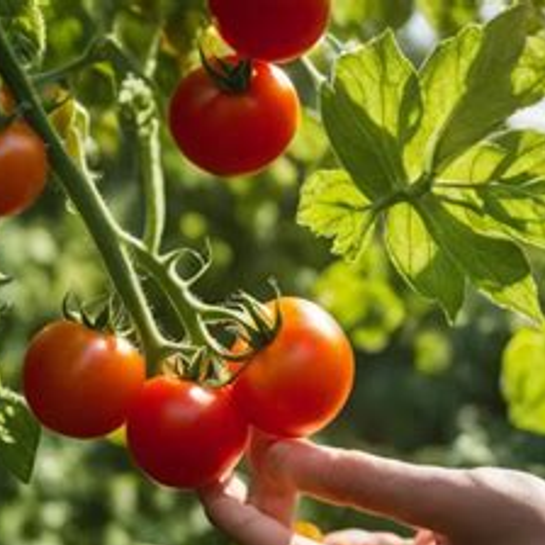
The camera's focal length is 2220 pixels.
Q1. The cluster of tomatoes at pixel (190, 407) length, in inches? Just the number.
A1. 4.8

